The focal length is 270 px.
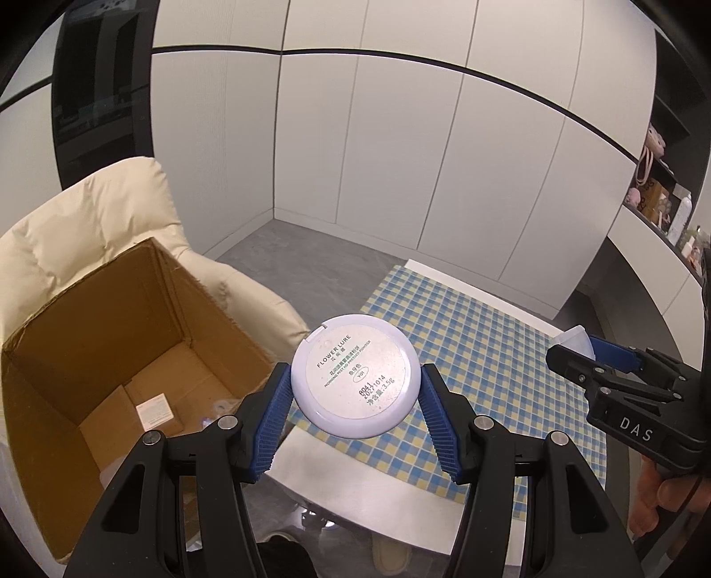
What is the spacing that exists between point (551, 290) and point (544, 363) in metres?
0.999

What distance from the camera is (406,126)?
39.70 inches

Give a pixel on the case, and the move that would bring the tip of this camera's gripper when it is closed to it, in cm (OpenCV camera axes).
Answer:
(576,340), offset (17.3, -0.4, 2.8)

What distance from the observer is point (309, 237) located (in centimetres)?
150.1

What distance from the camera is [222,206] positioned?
1149mm

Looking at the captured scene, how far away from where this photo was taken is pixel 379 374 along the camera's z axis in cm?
10.9

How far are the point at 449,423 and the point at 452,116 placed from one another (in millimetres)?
1224

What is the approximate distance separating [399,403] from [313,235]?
4.890ft

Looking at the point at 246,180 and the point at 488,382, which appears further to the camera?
the point at 246,180

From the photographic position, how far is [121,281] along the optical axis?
26.6cm

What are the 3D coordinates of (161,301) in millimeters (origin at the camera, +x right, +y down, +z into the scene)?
(-296, 1, 345)

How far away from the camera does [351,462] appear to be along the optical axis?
29.9cm

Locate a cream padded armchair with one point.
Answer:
(111, 209)

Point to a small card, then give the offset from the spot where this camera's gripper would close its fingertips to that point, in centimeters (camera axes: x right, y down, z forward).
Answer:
(153, 411), offset (-26.9, 11.5, 14.2)

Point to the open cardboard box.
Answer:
[89, 347]

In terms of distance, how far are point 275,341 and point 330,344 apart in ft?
0.959

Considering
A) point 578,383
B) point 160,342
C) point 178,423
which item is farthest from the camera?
point 160,342

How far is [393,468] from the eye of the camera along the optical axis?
0.977 ft

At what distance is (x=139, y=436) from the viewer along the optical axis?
0.906ft

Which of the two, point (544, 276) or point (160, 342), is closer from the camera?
point (160, 342)

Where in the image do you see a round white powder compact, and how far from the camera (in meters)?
(356, 376), 0.109 meters

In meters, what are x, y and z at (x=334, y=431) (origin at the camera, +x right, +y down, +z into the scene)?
(-0.008, 0.053, 0.102)
